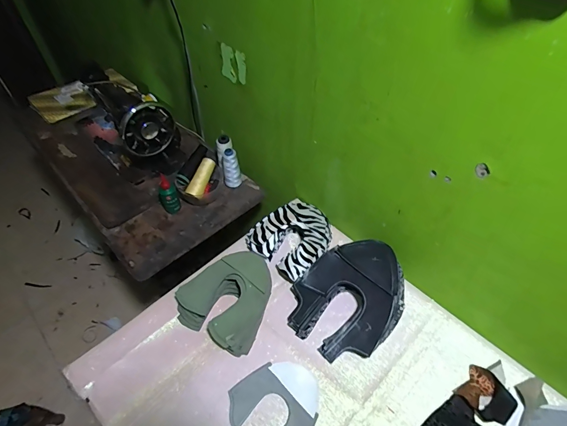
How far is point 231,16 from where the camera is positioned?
773 mm

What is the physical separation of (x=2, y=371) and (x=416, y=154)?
1818mm

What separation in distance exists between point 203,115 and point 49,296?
1234 millimetres

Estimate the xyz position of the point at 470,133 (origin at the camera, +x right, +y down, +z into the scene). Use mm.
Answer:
(264, -112, 489)

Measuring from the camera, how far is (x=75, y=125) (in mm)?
1165

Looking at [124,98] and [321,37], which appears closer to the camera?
[321,37]

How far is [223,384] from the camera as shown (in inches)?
24.75

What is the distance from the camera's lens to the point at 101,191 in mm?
952

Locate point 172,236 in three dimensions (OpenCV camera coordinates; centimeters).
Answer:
(-28.0, 5.9, 86.8)

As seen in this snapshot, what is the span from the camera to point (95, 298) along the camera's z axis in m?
1.660

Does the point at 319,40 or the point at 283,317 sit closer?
the point at 319,40

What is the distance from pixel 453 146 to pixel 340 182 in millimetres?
294

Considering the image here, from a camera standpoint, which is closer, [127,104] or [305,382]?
[305,382]

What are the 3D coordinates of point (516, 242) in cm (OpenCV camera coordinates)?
(36.0, 4.6, 53.5)

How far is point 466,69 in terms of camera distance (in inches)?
17.49

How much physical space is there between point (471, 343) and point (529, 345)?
0.095 meters

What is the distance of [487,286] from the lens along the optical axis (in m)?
0.631

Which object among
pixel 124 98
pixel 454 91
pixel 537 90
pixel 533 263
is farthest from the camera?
pixel 124 98

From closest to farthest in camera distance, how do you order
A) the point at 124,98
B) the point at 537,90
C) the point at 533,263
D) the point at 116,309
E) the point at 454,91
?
1. the point at 537,90
2. the point at 454,91
3. the point at 533,263
4. the point at 124,98
5. the point at 116,309

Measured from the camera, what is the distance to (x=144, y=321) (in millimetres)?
702

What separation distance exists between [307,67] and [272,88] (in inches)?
6.17

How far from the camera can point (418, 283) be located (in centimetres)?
73.0

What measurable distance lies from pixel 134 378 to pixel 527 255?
2.314 ft
